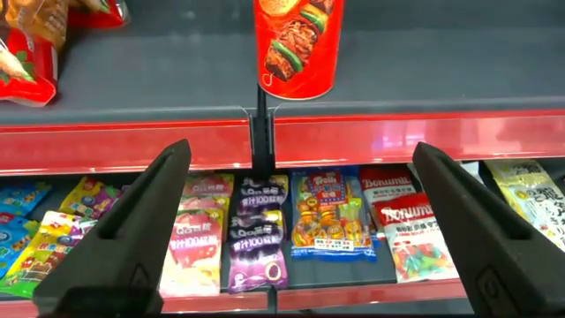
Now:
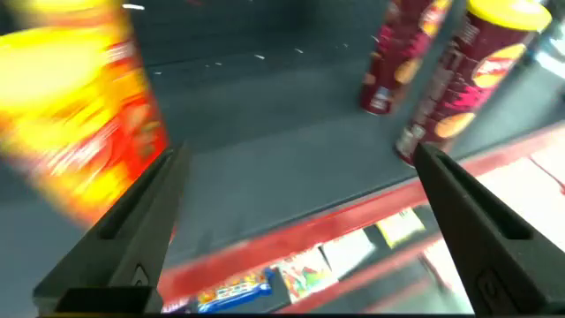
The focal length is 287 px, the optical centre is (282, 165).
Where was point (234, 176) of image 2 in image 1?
[408, 51]
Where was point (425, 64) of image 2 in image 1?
out of view
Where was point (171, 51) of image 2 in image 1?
out of view
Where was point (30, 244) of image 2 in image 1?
[180, 60]
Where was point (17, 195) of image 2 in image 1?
[175, 28]
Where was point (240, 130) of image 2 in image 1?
[413, 19]
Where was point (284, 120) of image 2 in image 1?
[471, 20]
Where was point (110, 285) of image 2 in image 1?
on the gripper
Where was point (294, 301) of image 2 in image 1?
[401, 281]
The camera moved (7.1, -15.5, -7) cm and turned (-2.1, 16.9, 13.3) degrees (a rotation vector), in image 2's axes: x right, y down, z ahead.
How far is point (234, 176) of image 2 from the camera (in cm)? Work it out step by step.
In image 1: (408, 51)
Lens distortion: small
With the camera's turn undone = (408, 51) rotated by (2.1, -16.9, -13.3) degrees = (290, 31)
Parallax in y = 31 - 176 = -145 px
Pixels from centre = 31 - 165 = -134 px
Depth = (focal length * move down - pixels from centre * move ahead) / parallax = (287 * (-15.5) - (-134) * (-7)) / (-145) = (-4448.5 - 938) / (-145) = -5386.5 / (-145) = 37.1 cm
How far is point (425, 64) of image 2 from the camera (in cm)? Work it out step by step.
In image 1: out of view, so can't triangulate
Estimated depth ~ 59.7 cm
